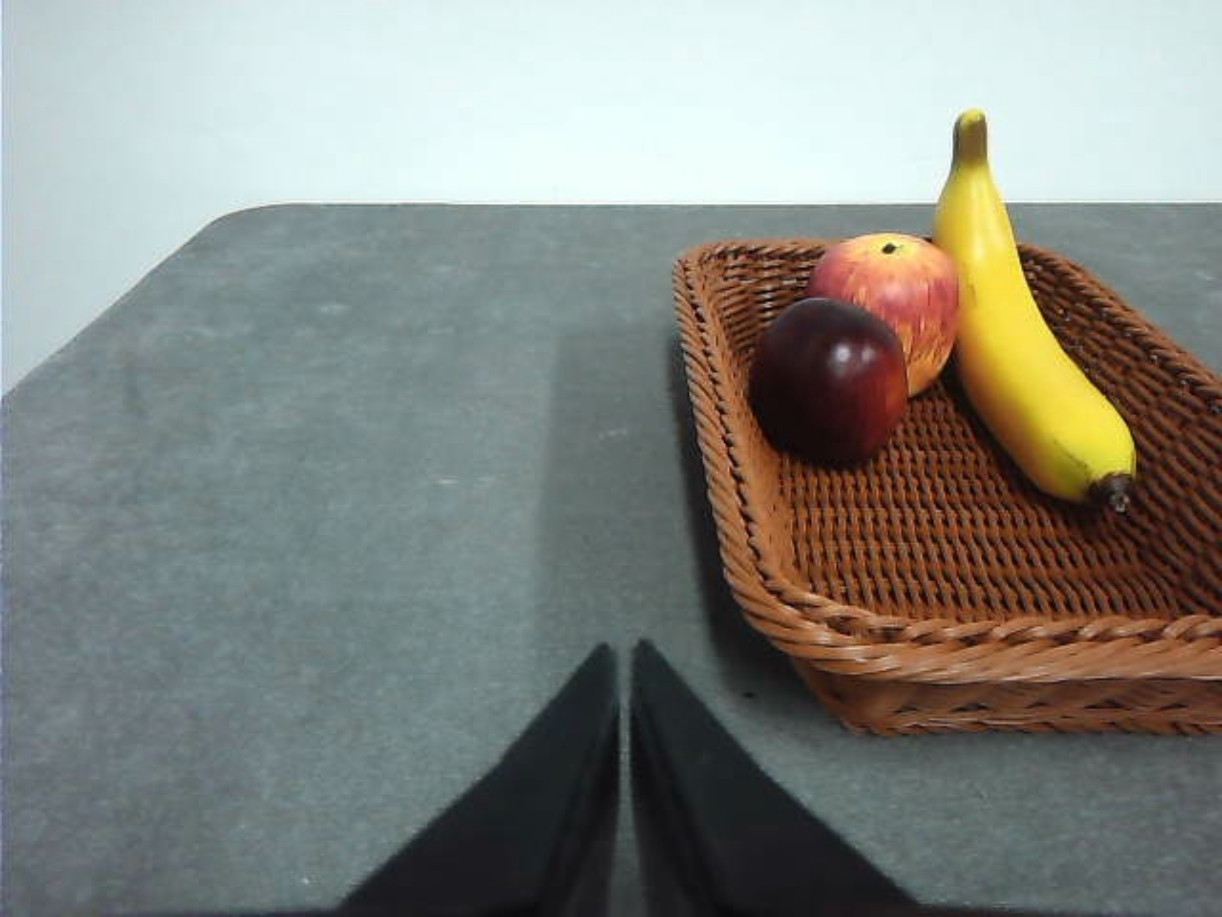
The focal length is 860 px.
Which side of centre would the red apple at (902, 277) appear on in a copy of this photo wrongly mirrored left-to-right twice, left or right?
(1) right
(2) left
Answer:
1
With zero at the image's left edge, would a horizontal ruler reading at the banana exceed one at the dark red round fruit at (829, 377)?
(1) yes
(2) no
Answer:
1
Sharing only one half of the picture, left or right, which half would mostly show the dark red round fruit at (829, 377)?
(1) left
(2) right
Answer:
2
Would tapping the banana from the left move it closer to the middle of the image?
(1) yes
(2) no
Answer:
2
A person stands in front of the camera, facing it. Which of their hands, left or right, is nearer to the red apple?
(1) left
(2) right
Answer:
1
